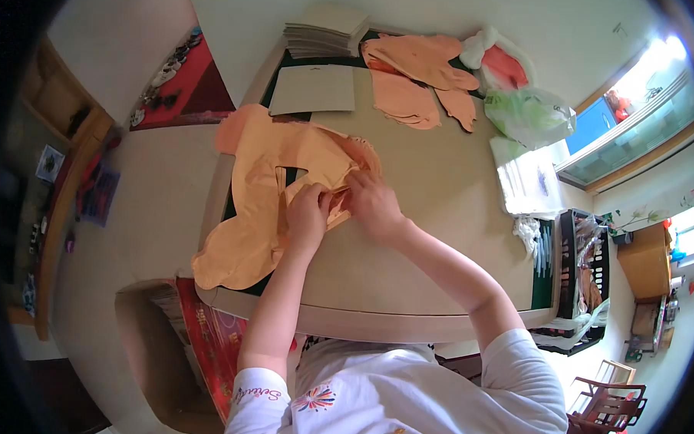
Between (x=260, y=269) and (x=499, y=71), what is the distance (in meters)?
0.928

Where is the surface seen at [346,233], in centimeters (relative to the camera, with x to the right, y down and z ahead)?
(0.0, 2.9, 42.1)

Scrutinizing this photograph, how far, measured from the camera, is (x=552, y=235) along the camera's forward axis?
48.7cm

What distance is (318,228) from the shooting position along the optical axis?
0.387 metres

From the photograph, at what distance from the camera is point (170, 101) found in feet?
5.084

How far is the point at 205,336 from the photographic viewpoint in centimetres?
42.2

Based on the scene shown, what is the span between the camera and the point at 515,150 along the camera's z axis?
51.7 centimetres

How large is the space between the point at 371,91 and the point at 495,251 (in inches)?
19.22

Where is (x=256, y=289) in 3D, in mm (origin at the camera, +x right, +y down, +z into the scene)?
(-177, 142, 422)

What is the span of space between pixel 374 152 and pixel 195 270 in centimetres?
43.7

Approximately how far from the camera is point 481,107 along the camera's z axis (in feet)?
1.822

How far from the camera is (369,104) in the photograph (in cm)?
52.2

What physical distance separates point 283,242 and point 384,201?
0.666 feet

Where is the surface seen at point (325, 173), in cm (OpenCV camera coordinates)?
(-4.3, -8.4, 45.4)

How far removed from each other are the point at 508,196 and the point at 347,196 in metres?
0.388

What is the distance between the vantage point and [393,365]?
355 millimetres

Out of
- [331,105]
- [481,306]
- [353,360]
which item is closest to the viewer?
[481,306]

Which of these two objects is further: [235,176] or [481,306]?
[235,176]

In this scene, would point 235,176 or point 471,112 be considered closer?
point 235,176

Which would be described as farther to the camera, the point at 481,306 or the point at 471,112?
the point at 471,112

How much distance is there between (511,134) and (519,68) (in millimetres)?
368

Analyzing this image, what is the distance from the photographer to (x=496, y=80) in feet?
1.861

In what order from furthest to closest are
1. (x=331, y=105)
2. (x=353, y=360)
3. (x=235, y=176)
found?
(x=331, y=105) → (x=235, y=176) → (x=353, y=360)
